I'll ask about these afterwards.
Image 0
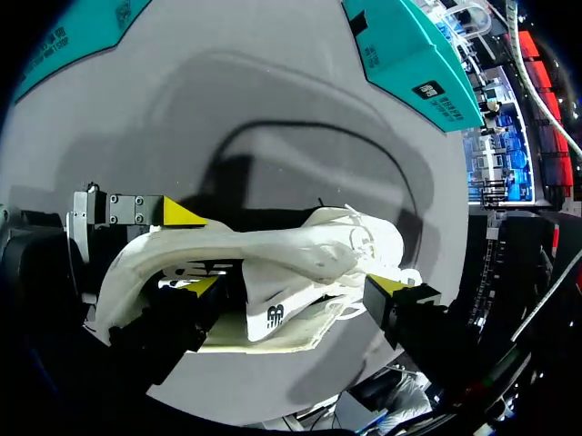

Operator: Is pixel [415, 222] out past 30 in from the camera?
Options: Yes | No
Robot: No
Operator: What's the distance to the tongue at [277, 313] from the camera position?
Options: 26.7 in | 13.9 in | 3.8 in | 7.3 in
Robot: 3.8 in
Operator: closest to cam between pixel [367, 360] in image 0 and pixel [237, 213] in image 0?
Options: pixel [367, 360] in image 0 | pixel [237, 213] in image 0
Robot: pixel [237, 213] in image 0
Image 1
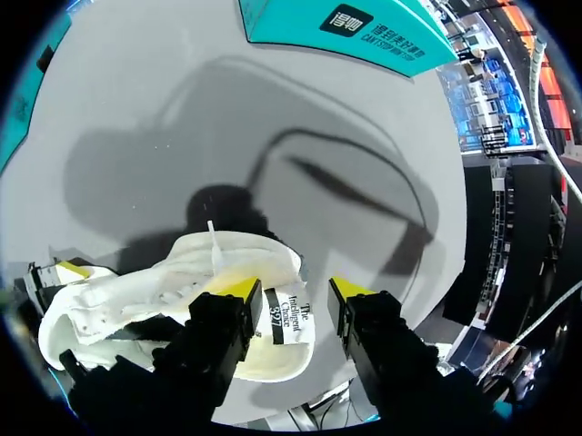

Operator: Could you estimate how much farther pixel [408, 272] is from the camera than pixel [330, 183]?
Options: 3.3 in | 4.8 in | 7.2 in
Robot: 3.3 in
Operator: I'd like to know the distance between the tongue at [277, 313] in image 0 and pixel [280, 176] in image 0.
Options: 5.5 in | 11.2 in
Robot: 5.5 in
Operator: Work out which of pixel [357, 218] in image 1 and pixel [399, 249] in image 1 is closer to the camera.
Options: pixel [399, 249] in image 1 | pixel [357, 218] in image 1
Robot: pixel [357, 218] in image 1
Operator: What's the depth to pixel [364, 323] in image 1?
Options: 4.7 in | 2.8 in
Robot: 2.8 in
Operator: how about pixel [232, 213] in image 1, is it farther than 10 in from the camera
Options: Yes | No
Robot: No
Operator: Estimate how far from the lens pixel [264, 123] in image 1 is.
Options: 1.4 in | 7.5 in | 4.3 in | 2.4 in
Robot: 7.5 in
